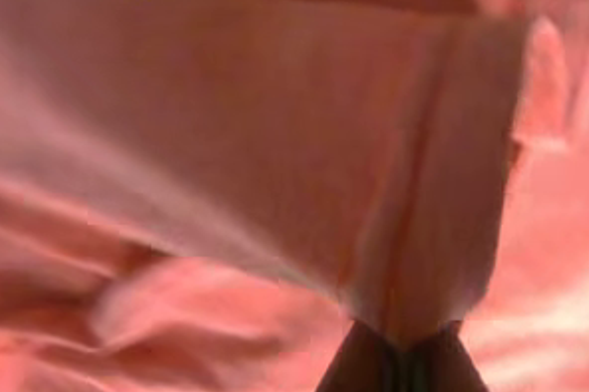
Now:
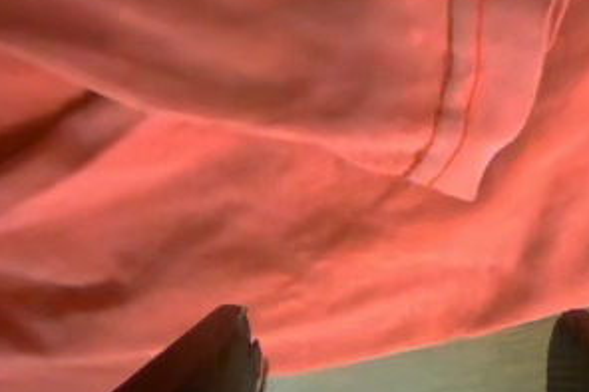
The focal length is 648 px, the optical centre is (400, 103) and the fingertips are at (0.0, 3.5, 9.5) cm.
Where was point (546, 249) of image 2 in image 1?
out of view
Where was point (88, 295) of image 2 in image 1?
[255, 346]
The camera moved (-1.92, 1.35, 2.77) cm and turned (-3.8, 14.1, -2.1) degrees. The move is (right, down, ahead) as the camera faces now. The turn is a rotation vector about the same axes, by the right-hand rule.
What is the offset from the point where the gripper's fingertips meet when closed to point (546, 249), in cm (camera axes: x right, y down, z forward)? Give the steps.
Match in image 1: out of view, so can't triangulate
Depth ≈ 17.8 cm
Right of the camera = (x − centre x) × depth / focal length = (546 − 400) × 17.8 / 648 = 4.0 cm
Down from the camera = (y − centre y) × depth / focal length = (249 − 103) × 17.8 / 648 = 4.0 cm
From the fingertips = (right, down, depth) − fingertips = (4.0, 4.0, 17.8) − (0.0, 3.5, 9.5) = (4.0, 0.5, 8.3) cm
Is that point where the fingertips would close? no
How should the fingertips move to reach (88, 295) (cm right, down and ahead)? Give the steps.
Match in image 1: (255, 346)
Lens distortion: small, but there's too little parallax to triangulate reliably
Depth ≈ 21.2 cm
Right of the camera ≈ -10.3 cm
Down from the camera ≈ 6.4 cm
From the fingertips = (right, down, depth) − fingertips = (-10.3, 6.4, 21.2) − (0.0, 3.5, 9.5) = (-10.3, 2.9, 11.7) cm
Is that point where the fingertips would close? no
